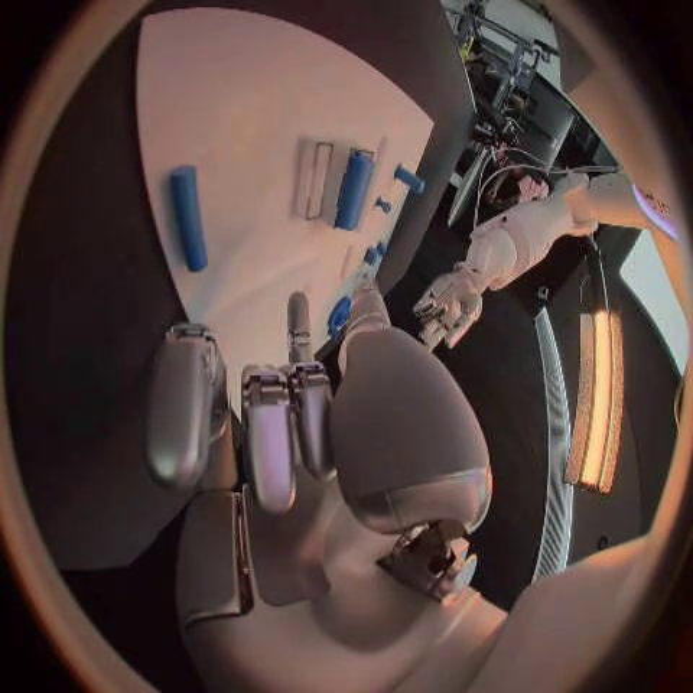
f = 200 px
**Question:** What is the true 3D distance from the bar at 185,217 to point 342,319?
[a] 146 cm
[b] 316 cm
[c] 31 cm
[d] 68 cm
**Answer:** c

**Question:** Compute the depth of the bar at 185,217 in camera coordinates.
[a] 7 cm
[b] 12 cm
**Answer:** a

**Question:** From this vantage point, how far off is point 384,214?
[a] 14 cm
[b] 58 cm
[c] 118 cm
[d] 28 cm
**Answer:** d

**Question:** Measure the straight-line distance from point 384,214 to point 199,243.
[a] 28 cm
[b] 43 cm
**Answer:** a

**Question:** Is the separation between point 361,275 and the camera under 30 cm?
[a] No
[b] Yes
**Answer:** a

**Question:** Between point 225,314 and point 276,306, which is nearer the lens?
[a] point 276,306
[b] point 225,314
**Answer:** b

**Question:** Kindly provide the distance between point 361,275 and point 276,306.
[a] 14 cm
[b] 6 cm
[c] 21 cm
[d] 9 cm
**Answer:** c

**Question:** Give me the depth of point 316,228.
[a] 12 cm
[b] 19 cm
[c] 7 cm
**Answer:** b

